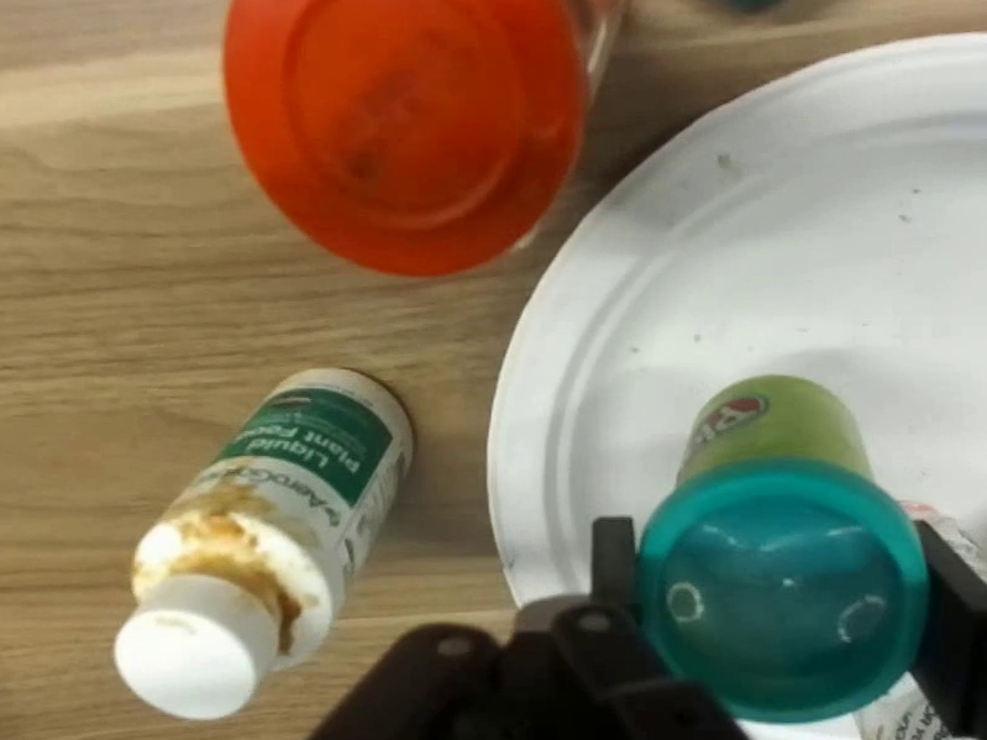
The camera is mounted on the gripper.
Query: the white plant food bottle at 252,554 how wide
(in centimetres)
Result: About 4.1 centimetres.
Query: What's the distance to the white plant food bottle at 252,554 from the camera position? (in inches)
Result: About 7.0 inches.
